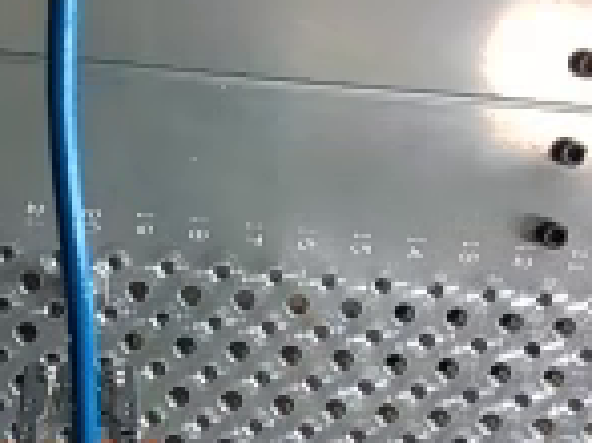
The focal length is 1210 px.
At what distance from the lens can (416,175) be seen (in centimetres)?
45.3

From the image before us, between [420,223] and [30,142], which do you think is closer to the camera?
[30,142]

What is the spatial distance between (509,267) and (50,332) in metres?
0.171

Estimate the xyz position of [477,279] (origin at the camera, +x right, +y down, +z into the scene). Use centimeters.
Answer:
(6.6, 2.2, 46.5)

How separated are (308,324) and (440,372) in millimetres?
56

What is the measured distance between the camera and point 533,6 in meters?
0.447

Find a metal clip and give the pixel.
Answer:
[122, 416]

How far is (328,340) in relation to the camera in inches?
18.14

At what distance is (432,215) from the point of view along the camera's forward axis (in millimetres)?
457

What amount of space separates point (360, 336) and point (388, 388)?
24mm

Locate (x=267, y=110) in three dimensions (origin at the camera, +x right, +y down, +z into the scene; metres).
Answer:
(-0.010, -0.039, 0.439)

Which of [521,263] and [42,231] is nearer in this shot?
[42,231]

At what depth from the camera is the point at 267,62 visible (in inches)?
17.14

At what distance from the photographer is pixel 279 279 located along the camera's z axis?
17.87 inches

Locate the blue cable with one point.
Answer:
(70, 191)

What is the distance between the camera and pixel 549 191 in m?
0.462

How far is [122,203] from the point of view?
0.437m

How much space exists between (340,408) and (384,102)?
117 mm
